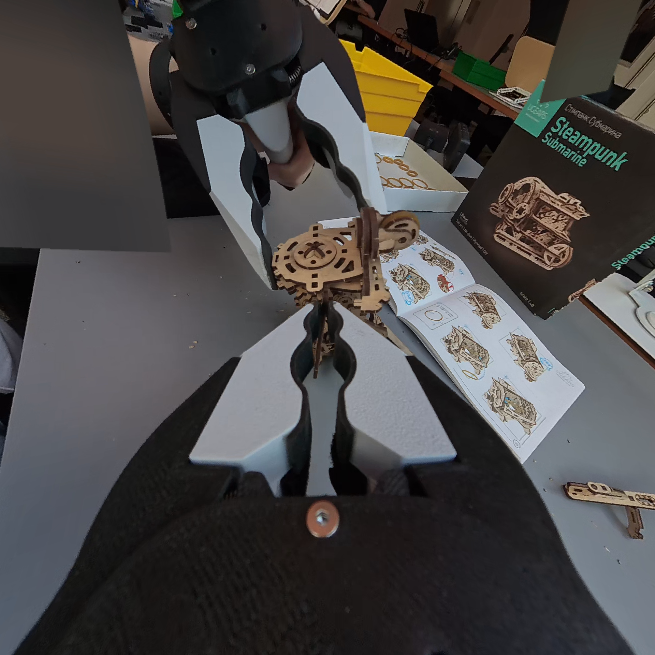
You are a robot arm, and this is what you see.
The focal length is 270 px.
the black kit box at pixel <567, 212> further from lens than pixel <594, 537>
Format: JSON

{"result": true}

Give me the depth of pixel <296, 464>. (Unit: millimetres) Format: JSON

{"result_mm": 167}

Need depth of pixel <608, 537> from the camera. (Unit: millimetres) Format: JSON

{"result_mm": 192}

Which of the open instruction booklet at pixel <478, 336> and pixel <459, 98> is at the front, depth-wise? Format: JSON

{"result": "open instruction booklet at pixel <478, 336>"}

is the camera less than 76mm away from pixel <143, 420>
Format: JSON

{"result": false}

